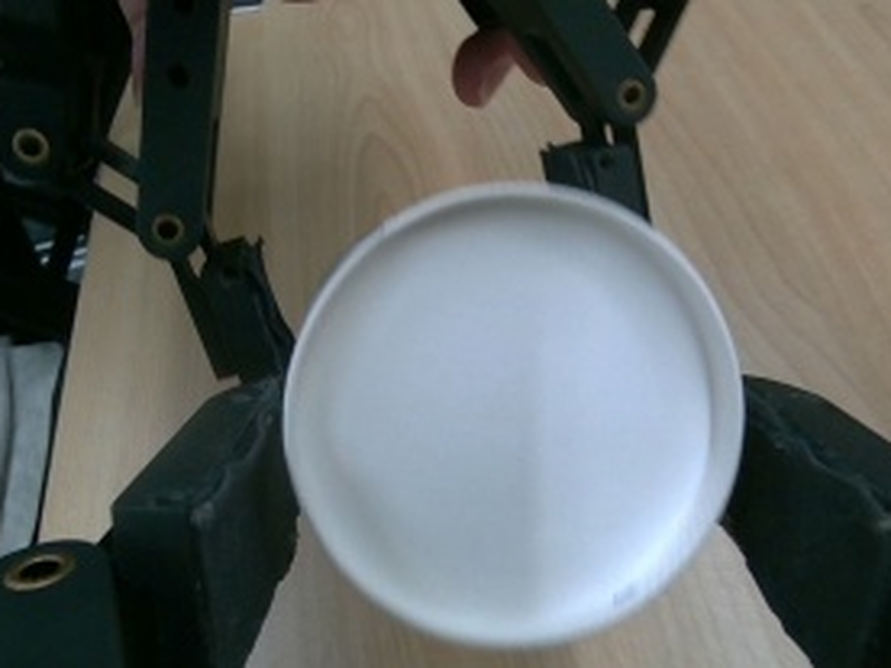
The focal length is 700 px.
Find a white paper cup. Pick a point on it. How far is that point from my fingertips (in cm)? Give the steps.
Where the fingertips would meet: pixel (506, 427), depth ≈ 11.2 cm
White paper cup: pixel (514, 382), depth ≈ 8.4 cm
Ahead = object depth − fingertip depth = 8.4 − 11.2 = -2.8 cm
Right of the fingertips ≈ -0.1 cm
Down from the fingertips ≈ -0.7 cm
Straight-line distance = √(ahead² + right² + down²) = √((-2.8)² + (-0.1)² + (-0.7)²) = 2.9 cm
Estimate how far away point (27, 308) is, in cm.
30.9
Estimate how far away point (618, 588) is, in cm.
8.2
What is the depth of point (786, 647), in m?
0.171
